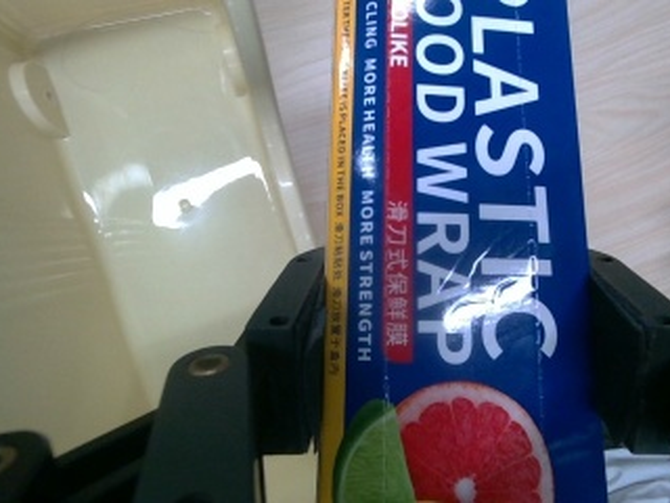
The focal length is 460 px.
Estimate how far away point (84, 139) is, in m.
0.329
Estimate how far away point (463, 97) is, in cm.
9.7
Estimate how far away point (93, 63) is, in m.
0.329
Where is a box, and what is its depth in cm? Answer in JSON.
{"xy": [461, 424], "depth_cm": 8.0}
